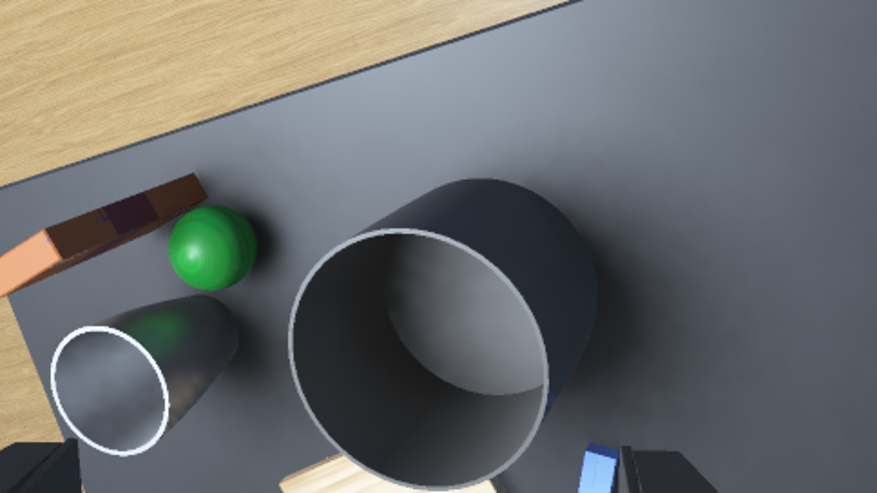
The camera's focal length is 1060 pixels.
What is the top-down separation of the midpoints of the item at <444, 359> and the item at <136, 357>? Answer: 16.5 centimetres
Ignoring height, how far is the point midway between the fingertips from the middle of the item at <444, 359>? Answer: 14.6 centimetres
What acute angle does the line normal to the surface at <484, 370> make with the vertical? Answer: 0 degrees
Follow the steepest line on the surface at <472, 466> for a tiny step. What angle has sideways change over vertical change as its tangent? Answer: 0 degrees
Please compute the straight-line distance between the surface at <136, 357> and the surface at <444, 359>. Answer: 16.4 centimetres
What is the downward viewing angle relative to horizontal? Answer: 63 degrees
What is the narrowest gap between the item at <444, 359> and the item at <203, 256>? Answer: 6.2 centimetres
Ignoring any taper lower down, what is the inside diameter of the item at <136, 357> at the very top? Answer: 6.0 centimetres
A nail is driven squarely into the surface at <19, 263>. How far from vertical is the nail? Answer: 0 degrees
